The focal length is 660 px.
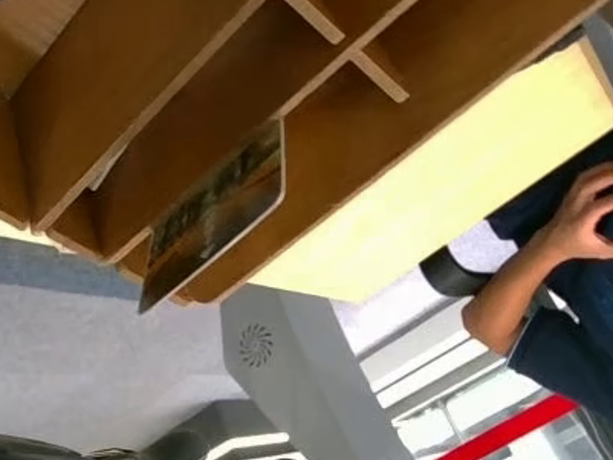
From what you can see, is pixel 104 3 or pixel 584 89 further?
pixel 584 89

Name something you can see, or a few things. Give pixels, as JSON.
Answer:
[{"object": "card", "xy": [213, 211]}]

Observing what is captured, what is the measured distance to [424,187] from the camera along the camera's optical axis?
0.506 m

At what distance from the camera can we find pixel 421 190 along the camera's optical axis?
507mm

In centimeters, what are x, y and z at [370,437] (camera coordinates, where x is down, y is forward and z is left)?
(39.9, 124.7, -12.2)

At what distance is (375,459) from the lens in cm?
120.4

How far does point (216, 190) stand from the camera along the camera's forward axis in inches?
6.99

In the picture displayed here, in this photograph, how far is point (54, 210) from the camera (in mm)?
182

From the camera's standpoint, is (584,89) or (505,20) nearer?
(505,20)

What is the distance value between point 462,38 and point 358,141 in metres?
0.037

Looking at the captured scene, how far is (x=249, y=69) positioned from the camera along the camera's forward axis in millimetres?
180

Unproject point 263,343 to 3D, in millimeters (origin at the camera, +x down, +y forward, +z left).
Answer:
(236, 1354, 90)

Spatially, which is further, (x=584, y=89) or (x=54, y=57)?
(x=584, y=89)

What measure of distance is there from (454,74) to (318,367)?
1169 millimetres

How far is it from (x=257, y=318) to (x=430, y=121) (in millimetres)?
1233

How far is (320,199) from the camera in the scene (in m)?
0.189

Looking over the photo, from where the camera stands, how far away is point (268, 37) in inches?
7.04

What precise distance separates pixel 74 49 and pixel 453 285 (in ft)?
2.637
